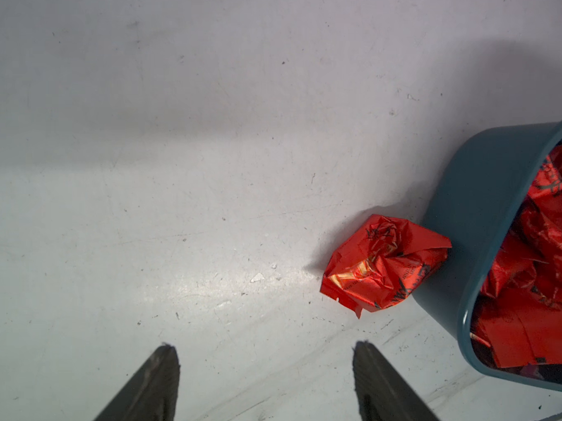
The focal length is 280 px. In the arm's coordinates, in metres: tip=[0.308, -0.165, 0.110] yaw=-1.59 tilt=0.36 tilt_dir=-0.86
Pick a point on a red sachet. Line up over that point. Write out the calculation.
Red sachet: pixel (391, 252)
Spot straight below the gripper: (212, 245)
Gap right in the image ≈ 0.116 m
Gap up in the image ≈ -0.008 m
Image right, in the arm's axes = (cos(yaw), sin(yaw)) = (cos(-1.59), sin(-1.59)) = (-0.019, -1.000)
Image up, in the arm's axes = (-sin(yaw), cos(yaw)) = (1.000, -0.019)
Move = gap right × image right + gap up × image up = 0.116 × (-0.019, -1.000) + (-0.008) × (1.000, -0.019) = (-0.010, -0.116) m
Goal = tip + move = (0.308, -0.165) + (-0.010, -0.116) = (0.298, -0.281) m
Length of the move = √((-0.010)² + (-0.116)²) = 0.116 m
Lined up before moving (within 0.02 m)? 0.116 ≥ 0.02, so no
